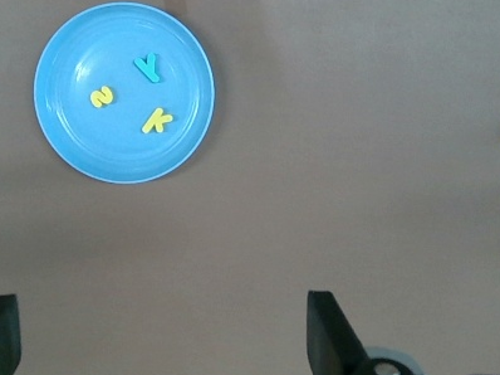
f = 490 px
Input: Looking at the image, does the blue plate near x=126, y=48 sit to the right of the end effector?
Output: No
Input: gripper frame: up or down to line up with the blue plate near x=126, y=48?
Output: Up
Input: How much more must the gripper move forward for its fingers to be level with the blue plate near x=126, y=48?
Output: Roughly 39.3 centimetres
